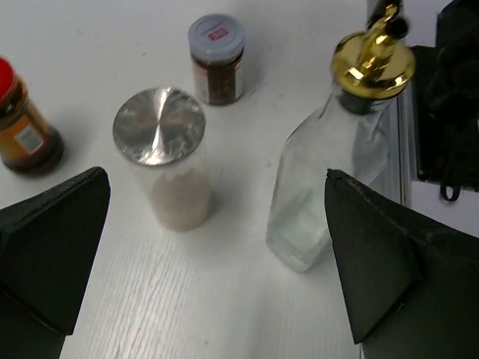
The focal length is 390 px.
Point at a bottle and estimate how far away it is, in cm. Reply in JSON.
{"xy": [372, 66], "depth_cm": 16.2}
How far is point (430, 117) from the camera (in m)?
0.456
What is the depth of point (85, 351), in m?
0.340
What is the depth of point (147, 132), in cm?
28.1
